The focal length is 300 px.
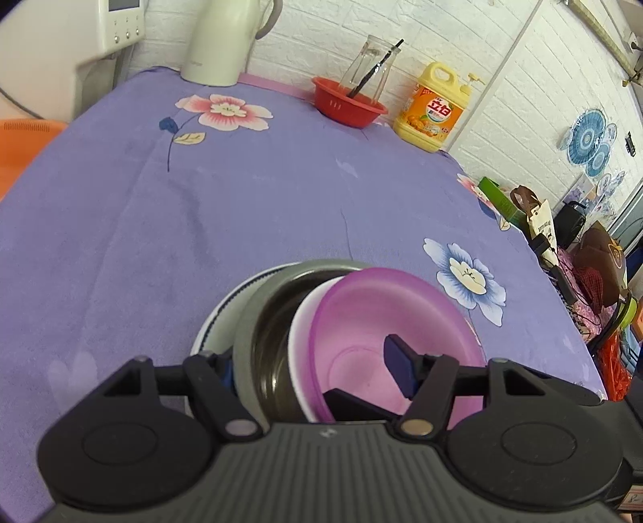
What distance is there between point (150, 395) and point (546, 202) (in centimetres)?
125.7

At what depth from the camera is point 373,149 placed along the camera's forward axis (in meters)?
0.54

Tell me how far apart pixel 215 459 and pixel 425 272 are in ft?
0.99

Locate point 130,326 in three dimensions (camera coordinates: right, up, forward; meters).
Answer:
(-0.122, -0.035, 0.150)

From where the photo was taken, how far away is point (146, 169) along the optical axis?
245mm

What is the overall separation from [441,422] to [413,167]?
57.6 centimetres

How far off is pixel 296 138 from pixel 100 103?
324 mm

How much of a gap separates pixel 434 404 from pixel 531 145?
122.1cm

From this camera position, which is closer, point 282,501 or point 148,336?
point 282,501

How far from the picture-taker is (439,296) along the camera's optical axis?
0.16 m

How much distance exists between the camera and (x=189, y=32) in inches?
18.37

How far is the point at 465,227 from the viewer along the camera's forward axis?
0.47 m

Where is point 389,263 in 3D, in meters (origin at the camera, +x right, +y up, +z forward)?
(0.059, 0.004, 0.303)

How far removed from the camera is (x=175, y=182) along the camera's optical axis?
251 millimetres

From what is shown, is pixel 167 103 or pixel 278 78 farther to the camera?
pixel 278 78

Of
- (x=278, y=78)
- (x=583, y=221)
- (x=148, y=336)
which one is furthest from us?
(x=583, y=221)

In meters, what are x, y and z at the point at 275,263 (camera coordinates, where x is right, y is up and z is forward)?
(-0.044, 0.003, 0.237)

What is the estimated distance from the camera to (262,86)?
57.8 cm

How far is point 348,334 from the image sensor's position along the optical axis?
15.8 cm

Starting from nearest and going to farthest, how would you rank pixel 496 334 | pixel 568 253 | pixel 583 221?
pixel 496 334
pixel 583 221
pixel 568 253

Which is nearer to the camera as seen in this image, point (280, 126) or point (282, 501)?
point (282, 501)

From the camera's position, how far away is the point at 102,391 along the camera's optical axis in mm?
64

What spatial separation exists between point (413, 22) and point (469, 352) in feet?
2.59
